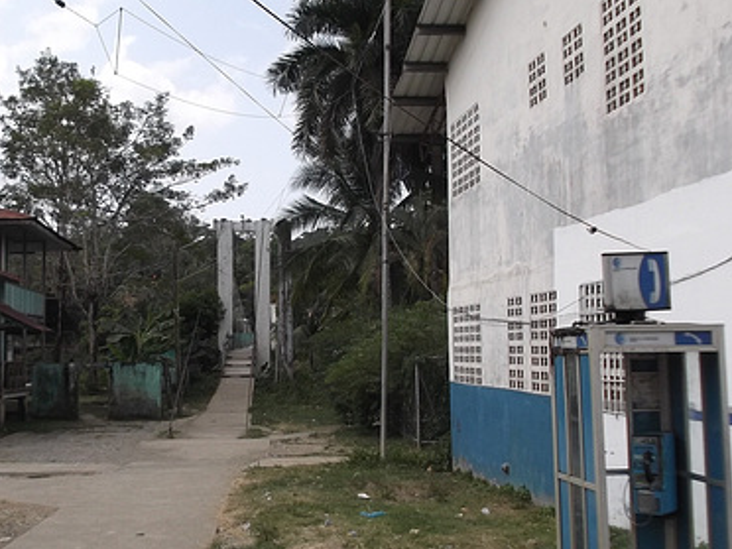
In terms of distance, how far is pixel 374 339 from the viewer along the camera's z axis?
20.0m

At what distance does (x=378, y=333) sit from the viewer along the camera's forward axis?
20.8m

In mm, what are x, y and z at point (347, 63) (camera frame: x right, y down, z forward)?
(-537, -5776, 26524)

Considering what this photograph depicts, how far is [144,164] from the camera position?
102 feet

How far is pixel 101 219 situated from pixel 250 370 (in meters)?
12.1

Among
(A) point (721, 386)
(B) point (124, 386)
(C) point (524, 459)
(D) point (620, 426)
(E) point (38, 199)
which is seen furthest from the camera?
(E) point (38, 199)

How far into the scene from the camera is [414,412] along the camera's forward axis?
17.8 m

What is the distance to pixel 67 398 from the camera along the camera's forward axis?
25517 millimetres

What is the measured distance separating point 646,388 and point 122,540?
5054mm

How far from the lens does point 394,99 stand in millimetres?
15666

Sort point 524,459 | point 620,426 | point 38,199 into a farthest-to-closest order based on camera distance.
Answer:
1. point 38,199
2. point 524,459
3. point 620,426

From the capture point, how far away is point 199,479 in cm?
1323

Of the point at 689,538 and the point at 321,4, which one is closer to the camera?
the point at 689,538

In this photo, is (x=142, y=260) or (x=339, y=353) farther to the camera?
(x=142, y=260)

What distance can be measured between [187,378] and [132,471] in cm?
2106

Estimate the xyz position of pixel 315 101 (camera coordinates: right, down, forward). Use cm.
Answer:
(-147, -500, 2777)

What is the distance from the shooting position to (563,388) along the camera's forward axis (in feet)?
20.7

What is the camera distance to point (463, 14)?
1320cm

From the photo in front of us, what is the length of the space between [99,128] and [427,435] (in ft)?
57.4

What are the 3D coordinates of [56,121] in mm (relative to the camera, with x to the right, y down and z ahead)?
(-9743, -4847, 29423)

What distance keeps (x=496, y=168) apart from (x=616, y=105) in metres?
3.34

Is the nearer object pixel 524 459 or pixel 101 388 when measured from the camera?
pixel 524 459

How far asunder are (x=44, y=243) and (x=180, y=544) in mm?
18944
